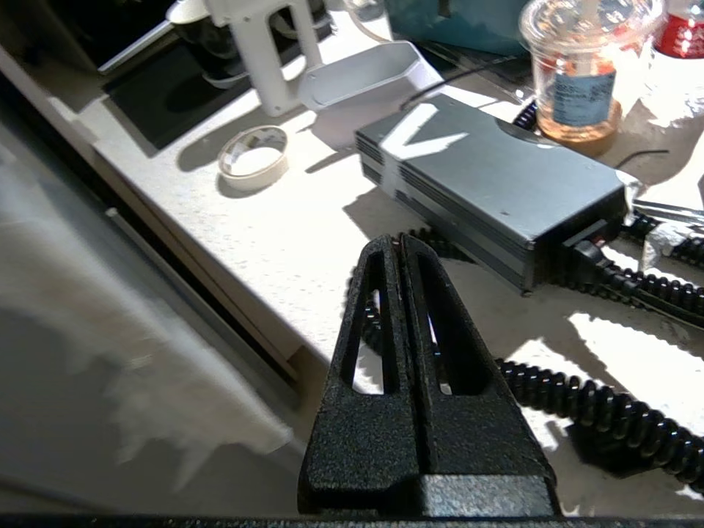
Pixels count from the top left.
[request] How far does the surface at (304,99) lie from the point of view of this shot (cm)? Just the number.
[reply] 51.2
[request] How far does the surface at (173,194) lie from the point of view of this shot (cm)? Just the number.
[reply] 53.8
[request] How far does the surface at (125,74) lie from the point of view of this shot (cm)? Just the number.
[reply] 76.2
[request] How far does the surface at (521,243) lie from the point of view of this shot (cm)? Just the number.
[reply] 29.6
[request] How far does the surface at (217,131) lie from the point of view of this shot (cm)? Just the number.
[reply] 59.6
